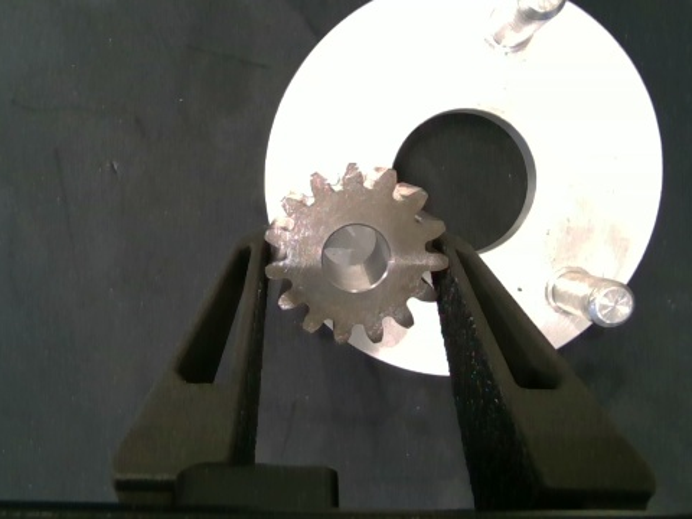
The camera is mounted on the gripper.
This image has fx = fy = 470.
need distance the spot at pixel (574, 166) to the spot at pixel (662, 118)
A: 2.1cm B: 3.9cm
Answer: B
please estimate depth for the spot at pixel (142, 131)
A: 27.4cm B: 16.0cm
Answer: B
Depth estimate for the spot at pixel (296, 178), please.
A: 30.9cm B: 15.9cm
Answer: B
What is the true 3D distance from the spot at pixel (19, 225) to the spot at pixel (142, 131)?
A: 5.7cm B: 56.4cm C: 26.3cm D: 12.3cm
Answer: A
What's the camera depth reading for the spot at pixel (574, 166)?
A: 57.0cm B: 25.2cm C: 16.7cm D: 37.9cm
Answer: C
I need to know if the spot at pixel (19, 225) is closer than 40cm to the camera.
A: No B: Yes
Answer: B
If I'm looking through this camera, how far away is the spot at pixel (129, 214)?
A: 16.3cm B: 25.7cm
Answer: A
